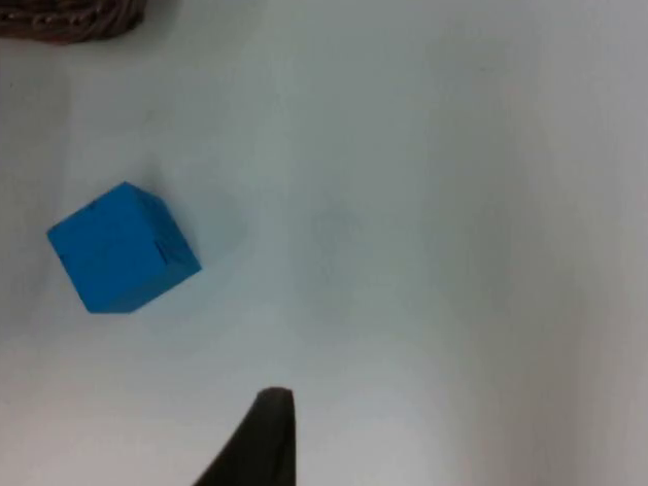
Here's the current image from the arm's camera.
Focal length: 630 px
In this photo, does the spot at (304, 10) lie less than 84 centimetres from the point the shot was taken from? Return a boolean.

True

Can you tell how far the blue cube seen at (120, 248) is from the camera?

About 31 centimetres.

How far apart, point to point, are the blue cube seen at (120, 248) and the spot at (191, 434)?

About 11 centimetres.

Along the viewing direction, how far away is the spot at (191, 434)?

About 35 centimetres.

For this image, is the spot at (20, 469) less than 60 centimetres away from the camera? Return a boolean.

True

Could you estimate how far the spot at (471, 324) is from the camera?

About 33 centimetres.

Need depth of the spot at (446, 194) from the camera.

About 34 centimetres.

